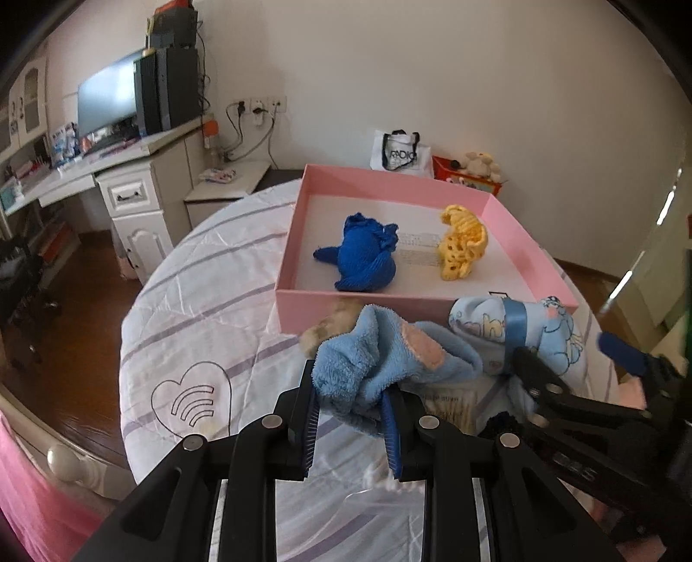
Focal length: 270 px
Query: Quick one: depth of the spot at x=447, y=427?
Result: That's 7.3 cm.
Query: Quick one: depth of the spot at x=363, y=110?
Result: That's 114.5 cm.
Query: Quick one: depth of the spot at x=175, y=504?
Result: That's 4.2 cm.
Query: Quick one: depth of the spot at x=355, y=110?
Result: That's 114.1 cm.
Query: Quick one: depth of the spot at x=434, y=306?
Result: That's 20.3 cm.
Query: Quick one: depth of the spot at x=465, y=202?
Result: That's 41.1 cm.
